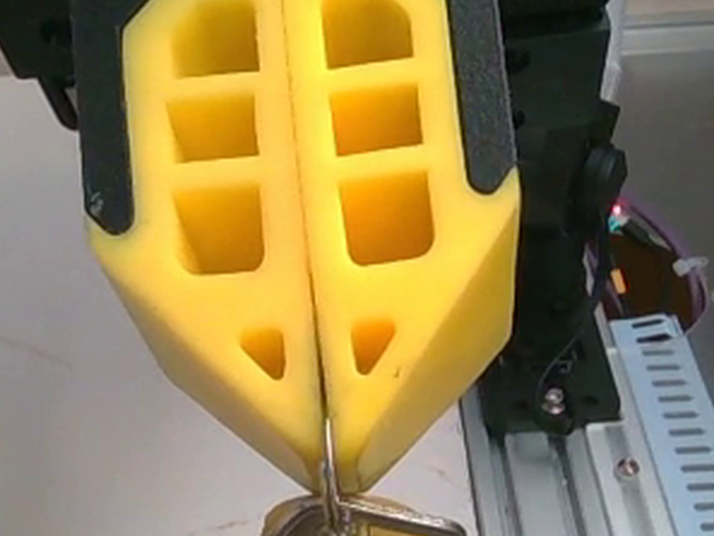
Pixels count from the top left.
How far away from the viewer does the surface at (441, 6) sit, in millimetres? It's roughly 112 millimetres from the lens.
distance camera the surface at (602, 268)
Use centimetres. Approximately 54.1 centimetres.
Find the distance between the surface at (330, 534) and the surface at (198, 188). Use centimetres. The distance is about 4.2 centimetres.
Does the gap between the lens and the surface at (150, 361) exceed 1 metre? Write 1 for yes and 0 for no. 0
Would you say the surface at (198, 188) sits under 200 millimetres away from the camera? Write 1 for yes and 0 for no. 1
